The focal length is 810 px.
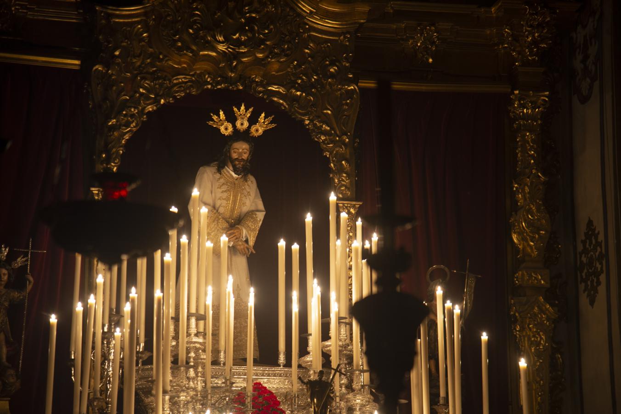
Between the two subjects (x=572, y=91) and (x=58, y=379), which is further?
(x=572, y=91)

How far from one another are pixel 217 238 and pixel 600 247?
105 inches

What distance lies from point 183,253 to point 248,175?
1.60 metres

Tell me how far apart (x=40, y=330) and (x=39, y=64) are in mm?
1805

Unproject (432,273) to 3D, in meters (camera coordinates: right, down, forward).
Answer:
(0.88, 0.48, 5.81)

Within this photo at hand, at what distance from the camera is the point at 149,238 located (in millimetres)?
1911

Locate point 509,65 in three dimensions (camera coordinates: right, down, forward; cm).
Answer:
(150, -107, 611)

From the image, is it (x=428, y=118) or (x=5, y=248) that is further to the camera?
(x=428, y=118)

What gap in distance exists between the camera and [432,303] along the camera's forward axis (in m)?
5.40

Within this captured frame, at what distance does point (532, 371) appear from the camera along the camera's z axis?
18.3 ft

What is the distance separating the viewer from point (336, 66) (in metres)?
5.70

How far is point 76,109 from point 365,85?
2.06 metres

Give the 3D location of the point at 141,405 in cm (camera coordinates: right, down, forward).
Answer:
(-101, 119, 483)

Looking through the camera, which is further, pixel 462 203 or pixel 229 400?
pixel 462 203

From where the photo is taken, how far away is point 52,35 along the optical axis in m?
5.63

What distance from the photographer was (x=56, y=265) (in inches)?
210

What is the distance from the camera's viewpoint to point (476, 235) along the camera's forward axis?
232 inches

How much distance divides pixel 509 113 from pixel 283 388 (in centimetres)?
262

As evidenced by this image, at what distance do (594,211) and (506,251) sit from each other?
672 mm

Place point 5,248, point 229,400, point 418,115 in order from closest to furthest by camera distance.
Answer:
1. point 229,400
2. point 5,248
3. point 418,115

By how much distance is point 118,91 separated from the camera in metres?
5.43

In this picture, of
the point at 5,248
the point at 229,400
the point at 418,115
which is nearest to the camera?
the point at 229,400

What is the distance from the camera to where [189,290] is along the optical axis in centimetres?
500
